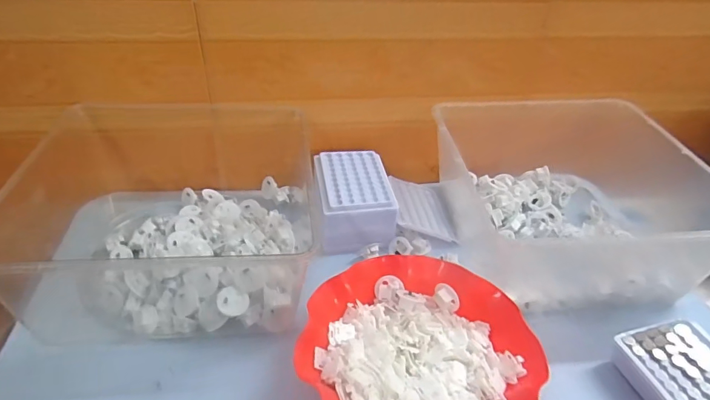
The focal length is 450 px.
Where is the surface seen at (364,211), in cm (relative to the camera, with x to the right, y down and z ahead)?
(1.2, 1.5, 57.4)

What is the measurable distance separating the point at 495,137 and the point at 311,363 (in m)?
0.453

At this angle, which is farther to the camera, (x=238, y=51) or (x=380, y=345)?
(x=238, y=51)

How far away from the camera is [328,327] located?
0.453 meters

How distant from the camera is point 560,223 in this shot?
2.072ft

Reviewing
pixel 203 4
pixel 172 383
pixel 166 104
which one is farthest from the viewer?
pixel 166 104

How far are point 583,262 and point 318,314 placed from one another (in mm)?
331

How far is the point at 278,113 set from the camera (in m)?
0.633

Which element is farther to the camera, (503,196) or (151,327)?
(503,196)

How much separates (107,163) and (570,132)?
0.685 m

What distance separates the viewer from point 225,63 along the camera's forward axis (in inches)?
23.02

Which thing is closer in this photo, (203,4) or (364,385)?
(364,385)

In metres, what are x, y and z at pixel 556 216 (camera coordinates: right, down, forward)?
(0.284, 0.023, 0.641)

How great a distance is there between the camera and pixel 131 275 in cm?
50.3

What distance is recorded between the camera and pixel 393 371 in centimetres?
42.5

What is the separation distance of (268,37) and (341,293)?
33.6 centimetres

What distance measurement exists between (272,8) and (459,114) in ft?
0.945

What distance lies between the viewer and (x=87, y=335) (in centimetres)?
47.4

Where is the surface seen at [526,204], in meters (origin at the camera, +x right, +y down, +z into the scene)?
(0.251, 0.007, 0.667)

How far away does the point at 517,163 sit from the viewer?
0.737 meters

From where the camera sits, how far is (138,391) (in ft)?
1.428

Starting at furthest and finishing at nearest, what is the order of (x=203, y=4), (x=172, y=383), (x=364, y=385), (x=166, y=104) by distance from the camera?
(x=166, y=104), (x=203, y=4), (x=172, y=383), (x=364, y=385)

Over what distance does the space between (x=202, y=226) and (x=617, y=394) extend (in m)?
0.484
